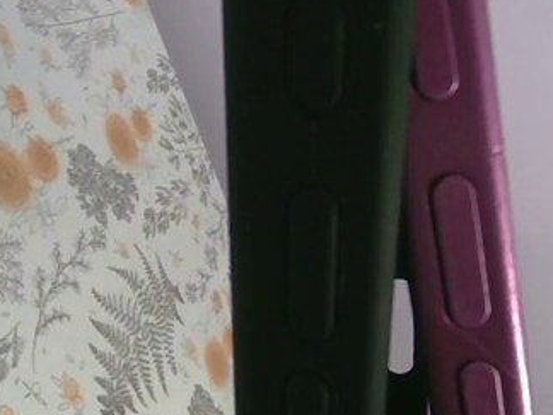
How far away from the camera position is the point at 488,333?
7.4cm

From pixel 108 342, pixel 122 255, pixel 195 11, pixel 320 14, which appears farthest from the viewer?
pixel 195 11

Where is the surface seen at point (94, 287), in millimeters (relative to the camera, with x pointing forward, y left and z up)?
(481, 118, -53)

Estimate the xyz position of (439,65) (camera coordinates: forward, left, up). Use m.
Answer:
(0.066, -0.014, 0.012)

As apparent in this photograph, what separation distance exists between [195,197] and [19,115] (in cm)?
22.2

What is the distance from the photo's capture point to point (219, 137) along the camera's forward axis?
739 mm

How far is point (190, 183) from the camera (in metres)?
0.66

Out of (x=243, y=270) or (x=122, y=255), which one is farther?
(x=122, y=255)

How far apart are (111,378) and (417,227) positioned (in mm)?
428

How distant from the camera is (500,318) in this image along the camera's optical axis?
7.4 centimetres

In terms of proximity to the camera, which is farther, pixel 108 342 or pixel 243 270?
pixel 108 342

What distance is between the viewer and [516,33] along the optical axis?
0.68 metres

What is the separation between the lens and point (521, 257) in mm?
736

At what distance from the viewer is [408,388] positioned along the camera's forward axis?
121 millimetres

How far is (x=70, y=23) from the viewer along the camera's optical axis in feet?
1.81

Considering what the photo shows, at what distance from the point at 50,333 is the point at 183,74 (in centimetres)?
38.6

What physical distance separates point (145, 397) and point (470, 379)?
0.45m

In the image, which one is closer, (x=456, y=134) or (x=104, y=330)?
(x=456, y=134)

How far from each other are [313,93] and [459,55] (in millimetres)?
22

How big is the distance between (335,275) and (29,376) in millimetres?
383

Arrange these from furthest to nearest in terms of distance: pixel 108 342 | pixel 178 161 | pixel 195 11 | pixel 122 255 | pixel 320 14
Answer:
pixel 195 11 → pixel 178 161 → pixel 122 255 → pixel 108 342 → pixel 320 14

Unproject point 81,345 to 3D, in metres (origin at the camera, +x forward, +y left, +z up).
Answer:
(0.451, 0.120, -0.085)

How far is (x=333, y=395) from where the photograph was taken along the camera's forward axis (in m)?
0.06
